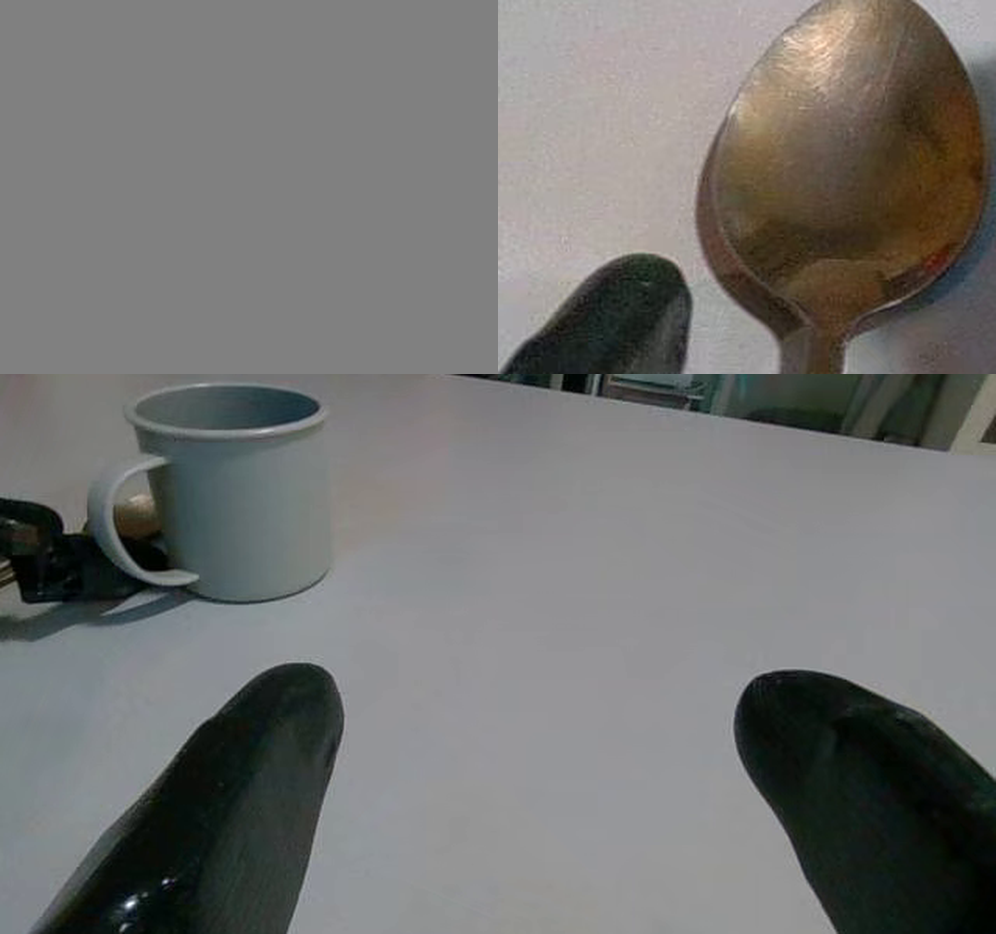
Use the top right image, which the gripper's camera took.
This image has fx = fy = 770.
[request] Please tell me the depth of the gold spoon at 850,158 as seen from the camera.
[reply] 110 mm
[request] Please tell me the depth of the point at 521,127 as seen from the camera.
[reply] 137 mm
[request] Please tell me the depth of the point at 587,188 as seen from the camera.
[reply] 126 mm
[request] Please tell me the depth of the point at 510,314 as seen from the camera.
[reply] 112 mm
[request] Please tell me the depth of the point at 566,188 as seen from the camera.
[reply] 127 mm
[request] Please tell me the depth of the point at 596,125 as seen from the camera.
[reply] 136 mm
